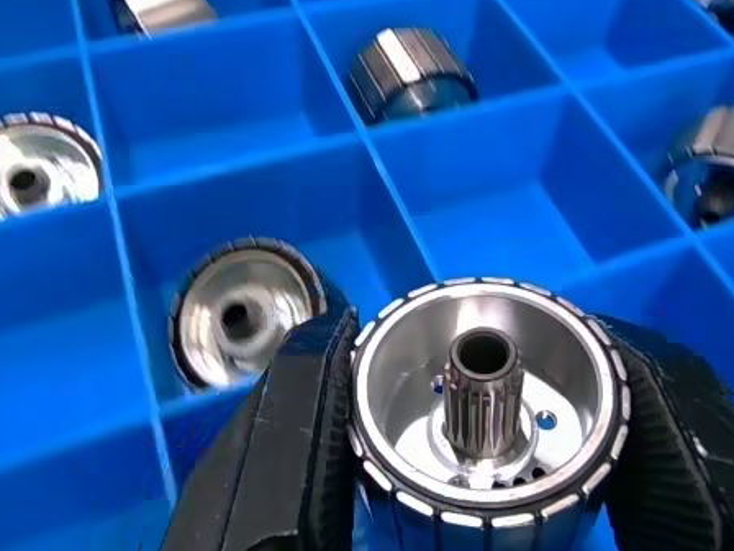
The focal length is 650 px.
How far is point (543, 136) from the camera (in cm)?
17.1
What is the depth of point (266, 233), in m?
0.16
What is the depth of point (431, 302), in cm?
8.9
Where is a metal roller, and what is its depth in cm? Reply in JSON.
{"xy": [493, 396], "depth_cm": 7.3}
